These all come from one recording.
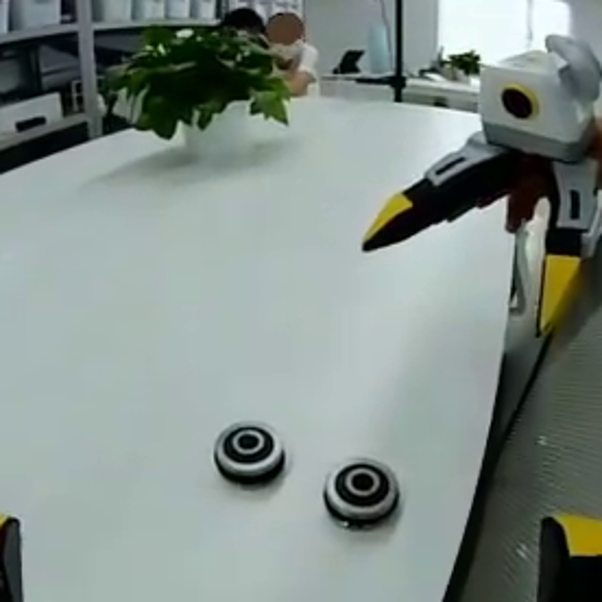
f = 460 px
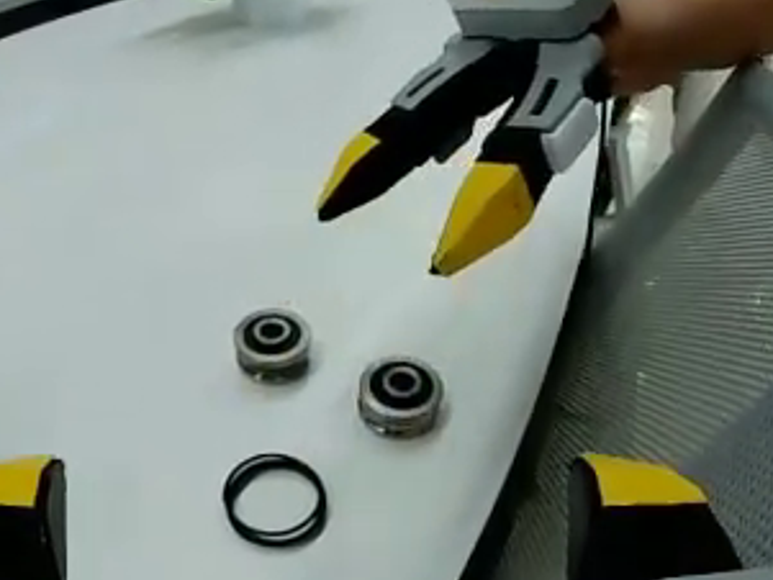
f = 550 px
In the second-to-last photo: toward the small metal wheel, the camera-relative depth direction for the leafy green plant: closer
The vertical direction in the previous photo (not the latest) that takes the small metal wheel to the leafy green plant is up.
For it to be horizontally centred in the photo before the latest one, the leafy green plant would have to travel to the right.
